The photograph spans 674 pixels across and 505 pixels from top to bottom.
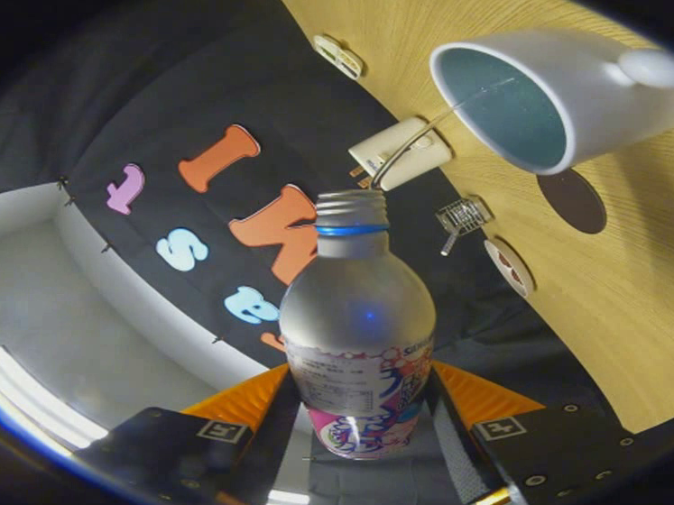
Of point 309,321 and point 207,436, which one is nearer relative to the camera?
point 207,436

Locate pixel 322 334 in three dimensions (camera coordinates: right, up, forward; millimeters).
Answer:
(-5, -31, 95)

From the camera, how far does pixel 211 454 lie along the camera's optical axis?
56 mm

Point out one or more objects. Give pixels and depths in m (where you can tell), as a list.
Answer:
- white charger block (420, 164)
- round white disc (511, 267)
- small wire clip (463, 215)
- wooden table (669, 287)
- dark round coaster (573, 202)
- frosted plastic bottle (359, 322): 0.093 m

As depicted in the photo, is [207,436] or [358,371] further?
[358,371]

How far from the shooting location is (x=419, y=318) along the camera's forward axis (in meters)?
0.099

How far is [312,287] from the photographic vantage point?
0.102 meters

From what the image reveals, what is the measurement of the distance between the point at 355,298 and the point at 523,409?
8.2cm

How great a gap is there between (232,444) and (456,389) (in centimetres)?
9.0

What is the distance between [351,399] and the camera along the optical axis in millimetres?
100

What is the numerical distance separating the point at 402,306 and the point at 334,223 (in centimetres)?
4.0

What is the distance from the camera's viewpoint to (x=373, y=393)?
0.322ft

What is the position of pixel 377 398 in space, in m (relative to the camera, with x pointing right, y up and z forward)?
(0.015, -0.063, 0.099)

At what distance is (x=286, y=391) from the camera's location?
4.67 inches

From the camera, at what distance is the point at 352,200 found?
10.0cm

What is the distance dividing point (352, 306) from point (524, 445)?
7.5cm

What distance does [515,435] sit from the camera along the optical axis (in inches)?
2.25
